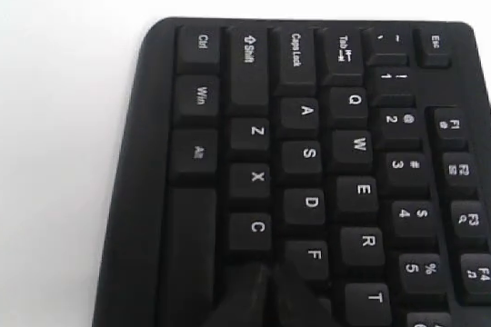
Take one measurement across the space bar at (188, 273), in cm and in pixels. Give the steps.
Real size ≈ 1.8 cm
Opposite edges: (160, 272), (214, 275)
Size in pixels = √((214 - 160)² + (275 - 272)²) = 54 px
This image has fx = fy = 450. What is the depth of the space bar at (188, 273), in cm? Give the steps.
Distance from the camera = focal length × real size / size in pixels = 450 × 1.8 / 54 = 15.0 cm
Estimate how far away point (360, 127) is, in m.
0.170
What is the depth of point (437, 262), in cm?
14.9
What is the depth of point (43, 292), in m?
0.157
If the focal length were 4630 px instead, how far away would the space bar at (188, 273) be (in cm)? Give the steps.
Distance from the camera = focal length × real size / size in pixels = 4630 × 1.8 / 54 = 154.3 cm
